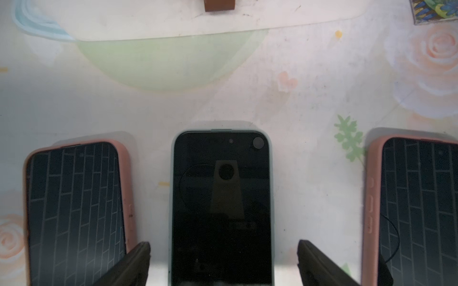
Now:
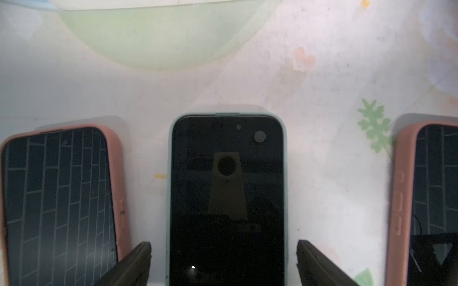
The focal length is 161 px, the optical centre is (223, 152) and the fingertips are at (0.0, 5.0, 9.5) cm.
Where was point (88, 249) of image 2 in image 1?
[103, 247]
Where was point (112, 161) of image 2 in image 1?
[122, 171]
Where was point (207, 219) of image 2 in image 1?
[207, 218]
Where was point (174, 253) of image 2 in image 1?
[176, 251]
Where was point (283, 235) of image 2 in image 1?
[270, 234]
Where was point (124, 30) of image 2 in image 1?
[132, 57]
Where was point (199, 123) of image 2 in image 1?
[197, 137]
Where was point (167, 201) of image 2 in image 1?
[170, 205]
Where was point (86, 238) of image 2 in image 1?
[102, 236]
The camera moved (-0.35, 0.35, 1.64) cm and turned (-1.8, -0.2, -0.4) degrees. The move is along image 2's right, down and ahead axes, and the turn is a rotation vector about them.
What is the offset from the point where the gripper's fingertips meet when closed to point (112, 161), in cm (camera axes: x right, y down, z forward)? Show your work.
In image 1: (122, 171)
Lens distortion: small
Corrected for the turn = (122, 171) rotated by (1.8, 0.2, 0.4) degrees = (123, 165)
Parallax in x = 123 - 112 = 11 px
Pixels from centre = 123 - 223 = -100 px
Depth = (focal length * move right - pixels from centre * move ahead) / parallax = (161 * (-0.35) - (-100) * 1.64) / 11 = (-56.35 - (-164)) / 11 = 107.65 / 11 = 9.8 cm
Right of the camera = (x - centre x) * depth / focal length = (112 - 223) * 9.8 / 161 = -6.8 cm
Down from the camera = (y - centre y) * depth / focal length = (161 - 152) * 9.8 / 161 = 0.5 cm
From the fingertips = (right, down, depth) - fingertips = (-6.8, 0.5, 9.8) - (0.0, 5.0, 9.5) = (-6.8, -4.5, 0.3) cm
If I closed now, would that point be between the fingertips? no
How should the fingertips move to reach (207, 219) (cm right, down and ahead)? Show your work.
In image 1: (207, 218)
Lens distortion: small
Corrected for the turn = (207, 218) rotated by (1.8, 0.2, 0.4) degrees = (207, 212)
Parallax in y = 212 - 219 = -7 px, too small to triangulate
Depth by eye ≈ 9.8 cm
Right of the camera ≈ -1.0 cm
Down from the camera ≈ 3.8 cm
From the fingertips = (right, down, depth) - fingertips = (-1.0, 3.8, 9.8) - (0.0, 5.0, 9.5) = (-1.0, -1.2, 0.3) cm
If I closed now, would that point be between the fingertips? maybe
